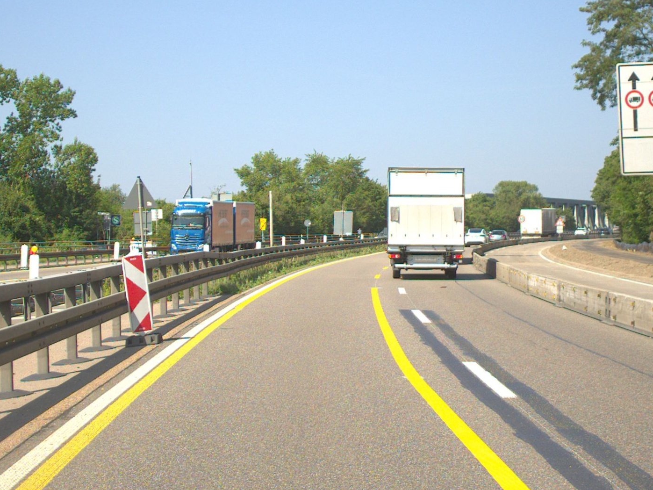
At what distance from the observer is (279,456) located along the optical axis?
10.6m

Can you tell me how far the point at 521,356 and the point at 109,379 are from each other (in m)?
5.33

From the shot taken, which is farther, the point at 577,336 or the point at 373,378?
the point at 577,336

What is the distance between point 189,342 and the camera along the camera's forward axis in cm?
2093

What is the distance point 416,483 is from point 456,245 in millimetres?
38003

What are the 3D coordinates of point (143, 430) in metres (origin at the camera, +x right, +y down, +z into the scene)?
(-1.36, 1.37, 11.87)

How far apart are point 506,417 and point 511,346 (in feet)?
25.6

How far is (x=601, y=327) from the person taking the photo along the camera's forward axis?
24522 millimetres

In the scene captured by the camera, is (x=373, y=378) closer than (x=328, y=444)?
No

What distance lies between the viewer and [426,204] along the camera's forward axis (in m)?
47.4

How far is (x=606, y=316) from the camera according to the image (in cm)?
2729

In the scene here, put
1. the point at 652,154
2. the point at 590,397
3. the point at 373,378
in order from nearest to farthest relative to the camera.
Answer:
the point at 590,397
the point at 373,378
the point at 652,154

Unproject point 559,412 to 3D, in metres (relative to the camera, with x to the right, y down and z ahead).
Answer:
(1.93, 1.38, 13.27)

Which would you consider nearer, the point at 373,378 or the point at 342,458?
the point at 342,458

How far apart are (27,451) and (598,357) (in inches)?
379

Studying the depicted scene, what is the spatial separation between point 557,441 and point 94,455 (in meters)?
3.27

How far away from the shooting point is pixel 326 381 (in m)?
15.9

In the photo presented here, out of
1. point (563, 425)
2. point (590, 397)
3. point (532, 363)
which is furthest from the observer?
point (532, 363)

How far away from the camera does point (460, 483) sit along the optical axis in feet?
31.2

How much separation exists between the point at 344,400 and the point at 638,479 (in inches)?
183

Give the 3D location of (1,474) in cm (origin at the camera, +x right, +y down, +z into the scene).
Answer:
(-197, 138, 969)

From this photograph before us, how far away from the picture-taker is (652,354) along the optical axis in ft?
64.0

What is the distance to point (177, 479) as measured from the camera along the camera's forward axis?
954cm
